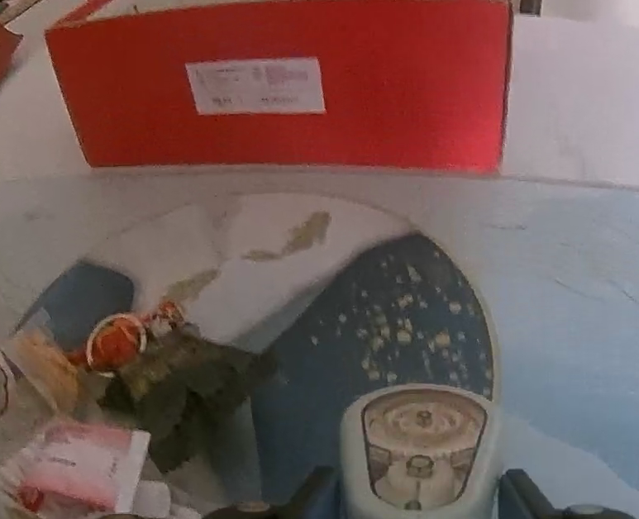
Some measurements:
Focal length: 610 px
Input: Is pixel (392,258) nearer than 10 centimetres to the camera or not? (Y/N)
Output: N.
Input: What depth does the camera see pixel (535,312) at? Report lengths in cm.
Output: 26.1
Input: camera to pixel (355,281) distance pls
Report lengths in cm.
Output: 29.1
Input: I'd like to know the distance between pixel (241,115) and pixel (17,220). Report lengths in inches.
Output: 6.7
